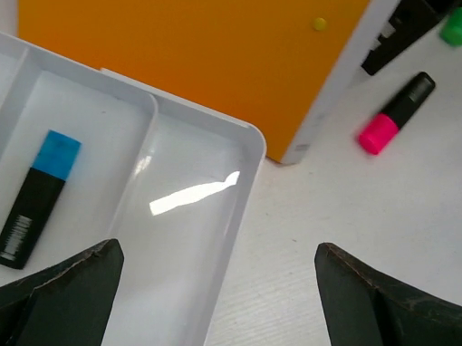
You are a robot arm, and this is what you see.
- Exercise: find the lateral displacement from the fingertips to the pink highlighter at [404, 104]. Report lengths in meters. No need to be exact.
- right 0.17 m
- In the photo, does the green highlighter at [458, 27] appear to the left of the hand? (Y/N)
- N
- The green highlighter at [458, 27]: still ahead of the fingertips after they advance 0.6 m in the direction they face? (Y/N)
- N
- depth of the pink highlighter at [404, 104]
Report lengths in meters. No need to be exact.
- around 0.34 m
